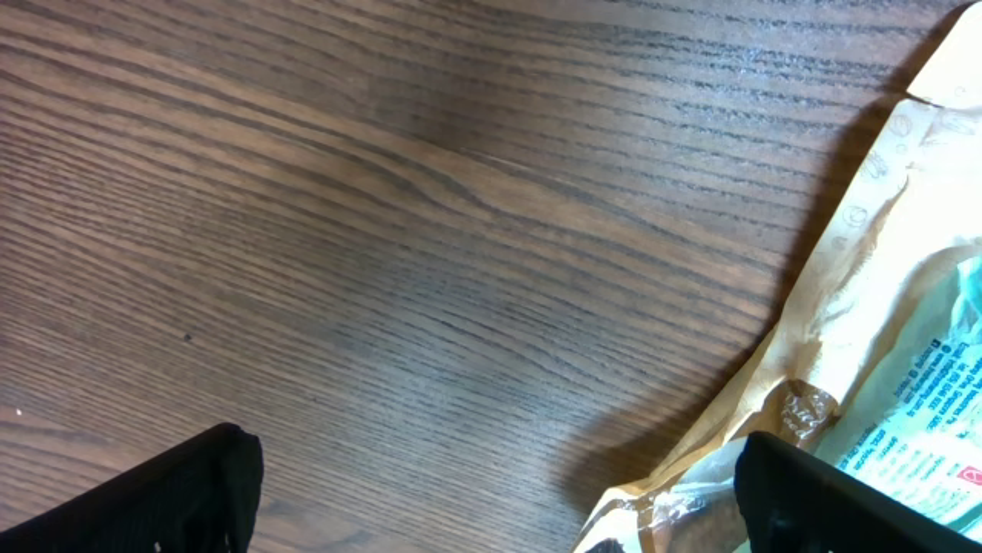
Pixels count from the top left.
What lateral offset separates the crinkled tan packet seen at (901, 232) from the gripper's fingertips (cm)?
right by 11.5
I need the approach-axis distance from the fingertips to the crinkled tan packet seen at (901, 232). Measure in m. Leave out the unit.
0.059
